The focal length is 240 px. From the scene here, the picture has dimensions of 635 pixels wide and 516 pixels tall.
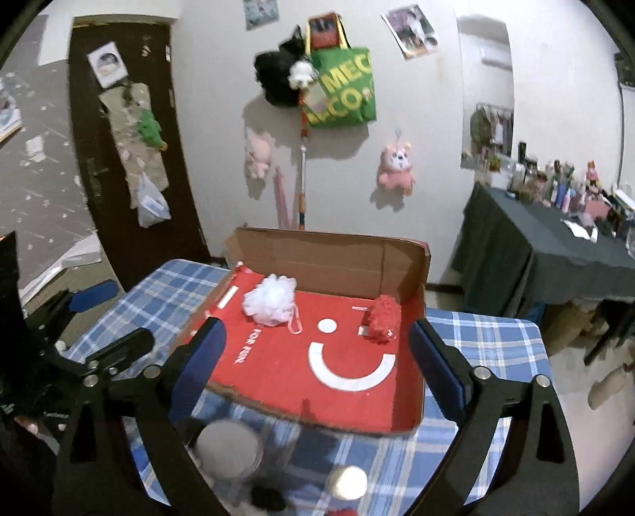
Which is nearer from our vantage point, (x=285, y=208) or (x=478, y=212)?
(x=478, y=212)

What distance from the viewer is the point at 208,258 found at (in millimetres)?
1928

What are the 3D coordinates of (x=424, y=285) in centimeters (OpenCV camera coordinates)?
(17.7, 5.3, 36.9)

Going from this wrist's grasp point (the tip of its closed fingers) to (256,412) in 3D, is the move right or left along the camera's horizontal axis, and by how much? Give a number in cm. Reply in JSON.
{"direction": "left", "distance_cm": 8.2}

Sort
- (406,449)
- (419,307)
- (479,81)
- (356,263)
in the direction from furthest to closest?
(479,81), (356,263), (419,307), (406,449)

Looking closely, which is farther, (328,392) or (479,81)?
(479,81)

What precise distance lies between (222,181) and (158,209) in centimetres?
49.2

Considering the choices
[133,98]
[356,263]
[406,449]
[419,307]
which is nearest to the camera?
[406,449]

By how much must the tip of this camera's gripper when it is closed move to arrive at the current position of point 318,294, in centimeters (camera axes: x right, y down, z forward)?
(0.5, 4.6, 36.0)

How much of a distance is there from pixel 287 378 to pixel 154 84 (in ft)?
5.82

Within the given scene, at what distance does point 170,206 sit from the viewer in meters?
1.45

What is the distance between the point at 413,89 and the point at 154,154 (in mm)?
1504

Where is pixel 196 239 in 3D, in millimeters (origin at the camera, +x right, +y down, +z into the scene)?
(-930, -106, 1756)

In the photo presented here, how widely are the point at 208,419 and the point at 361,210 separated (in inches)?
49.16

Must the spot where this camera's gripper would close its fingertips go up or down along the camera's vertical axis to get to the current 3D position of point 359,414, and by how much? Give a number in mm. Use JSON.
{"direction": "down", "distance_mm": 180}

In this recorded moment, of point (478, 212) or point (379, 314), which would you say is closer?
point (379, 314)

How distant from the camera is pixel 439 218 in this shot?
1.22m

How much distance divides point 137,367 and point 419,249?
550mm

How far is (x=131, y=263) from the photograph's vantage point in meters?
1.16

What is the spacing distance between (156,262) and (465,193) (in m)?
1.90

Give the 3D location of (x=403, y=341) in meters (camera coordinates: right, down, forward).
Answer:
(0.145, 0.145, 0.365)

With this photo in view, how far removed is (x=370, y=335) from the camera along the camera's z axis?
385mm

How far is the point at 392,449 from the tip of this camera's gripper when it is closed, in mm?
250

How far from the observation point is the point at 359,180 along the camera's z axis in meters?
1.25

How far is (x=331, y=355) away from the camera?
364mm

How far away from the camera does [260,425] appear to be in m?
0.26

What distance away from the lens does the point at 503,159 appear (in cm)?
89.0
